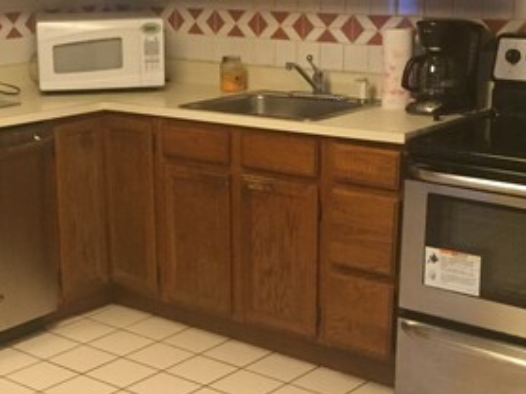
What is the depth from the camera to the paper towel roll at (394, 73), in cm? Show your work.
Edge pixels: (397, 26), (396, 109)
True size parallel to the image plane: about 30.4 cm
Apparent size = sqrt((397 - 396)^2 + (109 - 26)^2) = 83 px
Focal length: about 1010 px
Depth = focal length * true size / apparent size = 1010 * 30.4 / 83 = 369.9 cm
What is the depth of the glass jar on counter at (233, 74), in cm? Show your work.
Edge pixels: (233, 55), (233, 93)
True size parallel to the image plane: about 16.5 cm
Apparent size = 93 - 55 = 38 px
Depth = focal length * true size / apparent size = 1010 * 16.5 / 38 = 438.6 cm
